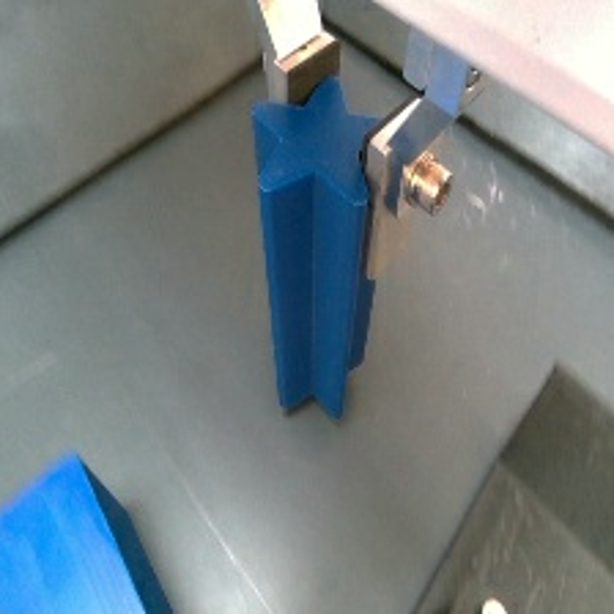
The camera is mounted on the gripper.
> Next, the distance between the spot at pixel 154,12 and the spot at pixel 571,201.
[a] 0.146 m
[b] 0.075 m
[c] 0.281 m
[c] 0.281 m
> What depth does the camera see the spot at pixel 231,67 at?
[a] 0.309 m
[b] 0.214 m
[a] 0.309 m
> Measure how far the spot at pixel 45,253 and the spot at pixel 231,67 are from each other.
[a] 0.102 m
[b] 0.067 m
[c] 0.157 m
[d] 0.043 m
[c] 0.157 m
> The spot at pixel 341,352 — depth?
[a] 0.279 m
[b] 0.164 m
[b] 0.164 m
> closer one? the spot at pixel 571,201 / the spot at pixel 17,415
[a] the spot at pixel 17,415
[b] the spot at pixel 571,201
[a] the spot at pixel 17,415
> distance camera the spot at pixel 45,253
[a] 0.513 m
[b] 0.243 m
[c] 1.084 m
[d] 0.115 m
[b] 0.243 m
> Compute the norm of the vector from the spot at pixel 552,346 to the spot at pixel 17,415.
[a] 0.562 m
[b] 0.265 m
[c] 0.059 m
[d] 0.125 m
[b] 0.265 m
